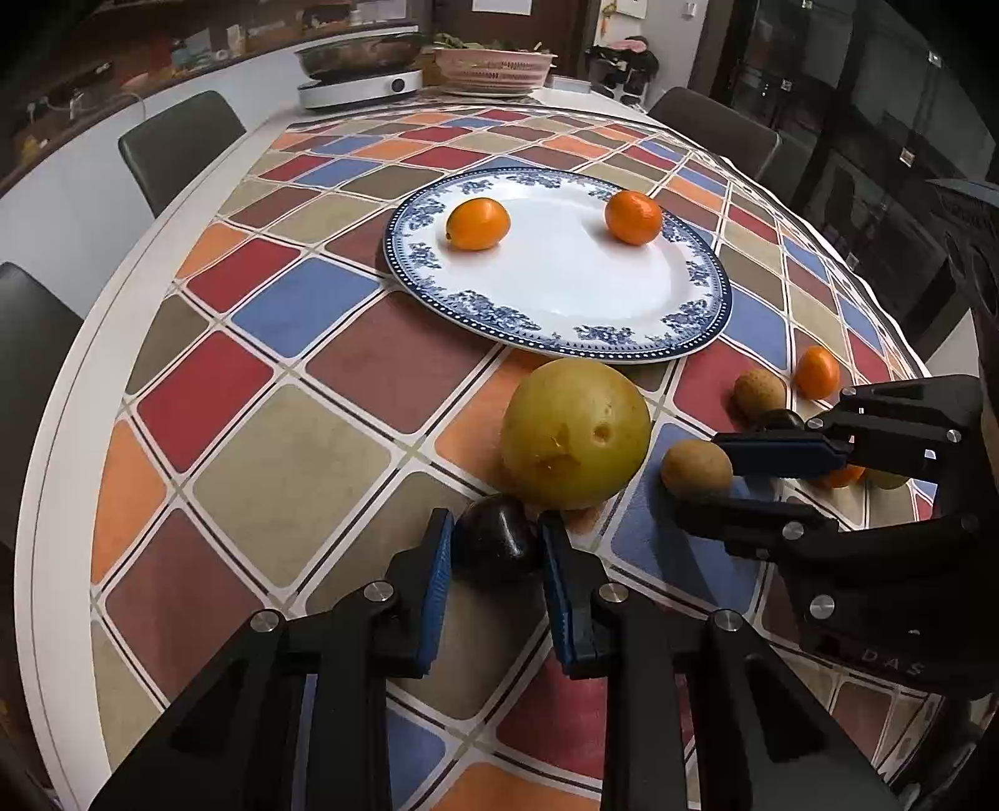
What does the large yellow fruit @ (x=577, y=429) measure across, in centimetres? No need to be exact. 4 cm
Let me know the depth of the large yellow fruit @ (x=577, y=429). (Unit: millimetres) 99 mm
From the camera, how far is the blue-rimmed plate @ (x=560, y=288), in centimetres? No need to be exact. 19 cm
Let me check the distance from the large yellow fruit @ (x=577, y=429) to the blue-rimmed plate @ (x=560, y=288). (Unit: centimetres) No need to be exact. 12 cm
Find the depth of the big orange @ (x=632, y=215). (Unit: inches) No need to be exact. 8 in
